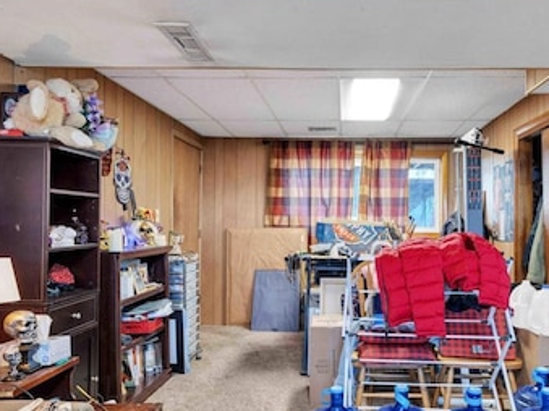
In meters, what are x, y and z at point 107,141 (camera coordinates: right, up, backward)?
(-1.03, 0.40, -2.90)

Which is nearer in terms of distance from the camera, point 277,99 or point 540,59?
point 540,59

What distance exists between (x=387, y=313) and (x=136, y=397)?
202cm

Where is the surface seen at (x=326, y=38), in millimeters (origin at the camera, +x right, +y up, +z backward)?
(265, 789, -1990)

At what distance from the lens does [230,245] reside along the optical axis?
517 cm

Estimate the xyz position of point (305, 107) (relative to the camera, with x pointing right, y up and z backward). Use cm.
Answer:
(32, 89, -383)

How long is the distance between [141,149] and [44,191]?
5.07 feet

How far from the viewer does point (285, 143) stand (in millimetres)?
5232

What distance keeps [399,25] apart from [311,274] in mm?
2392

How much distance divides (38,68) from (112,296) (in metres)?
1.51

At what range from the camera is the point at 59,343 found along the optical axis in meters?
2.32

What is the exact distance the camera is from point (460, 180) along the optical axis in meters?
4.52

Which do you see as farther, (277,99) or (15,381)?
(277,99)

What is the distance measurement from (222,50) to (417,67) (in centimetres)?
105

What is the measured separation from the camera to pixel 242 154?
17.6ft

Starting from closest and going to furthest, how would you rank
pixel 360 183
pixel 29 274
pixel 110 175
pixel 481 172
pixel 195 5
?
pixel 195 5 → pixel 29 274 → pixel 110 175 → pixel 481 172 → pixel 360 183

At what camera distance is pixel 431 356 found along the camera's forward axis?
2.20m

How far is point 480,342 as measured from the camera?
2285mm

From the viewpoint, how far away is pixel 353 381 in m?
2.60

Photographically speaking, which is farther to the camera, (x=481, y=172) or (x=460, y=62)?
(x=481, y=172)

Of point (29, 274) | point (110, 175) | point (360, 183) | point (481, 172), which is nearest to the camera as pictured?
point (29, 274)

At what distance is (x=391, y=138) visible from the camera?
4901mm

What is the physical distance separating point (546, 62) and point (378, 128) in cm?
243
